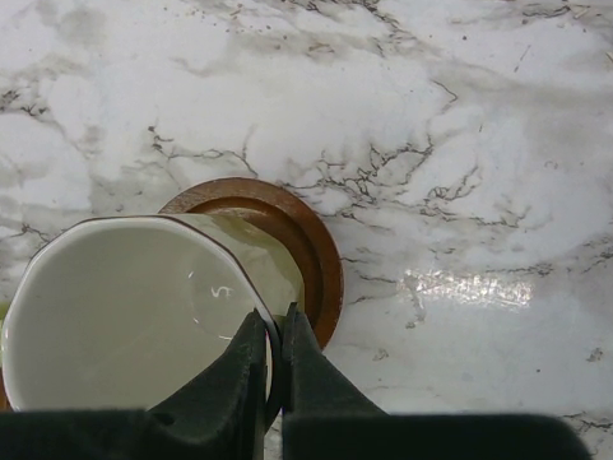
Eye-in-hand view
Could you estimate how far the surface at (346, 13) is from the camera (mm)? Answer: 260
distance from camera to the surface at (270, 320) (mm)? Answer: 131
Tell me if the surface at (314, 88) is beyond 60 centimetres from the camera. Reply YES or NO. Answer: NO
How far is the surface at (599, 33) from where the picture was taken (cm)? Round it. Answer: 24
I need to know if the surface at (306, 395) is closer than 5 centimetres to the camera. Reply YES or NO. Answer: NO
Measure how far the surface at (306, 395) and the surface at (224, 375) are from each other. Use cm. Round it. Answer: 2
